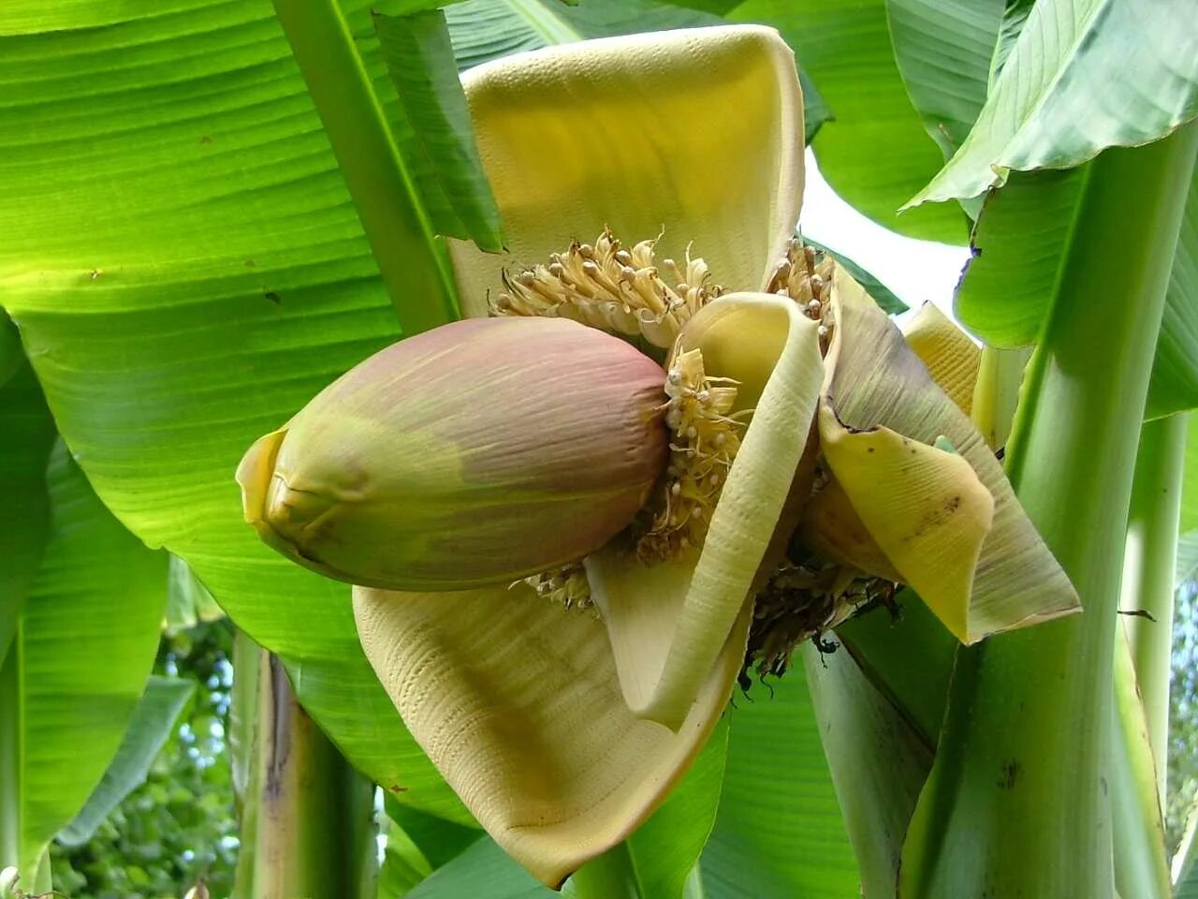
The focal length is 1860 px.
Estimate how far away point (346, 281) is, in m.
1.076
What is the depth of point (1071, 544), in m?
0.932
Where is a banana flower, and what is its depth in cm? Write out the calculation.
Location: (711, 464)
Edge pixels: (502, 842), (771, 33)
Span in pixels = √((771 - 502)² + (842 - 33)²) = 853 px
Physical span ≈ 38.0 cm
Distance from the camera = focal length × physical span / span in pixels = 1860 × 38.0 / 853 = 82.9 cm
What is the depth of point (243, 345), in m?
1.095
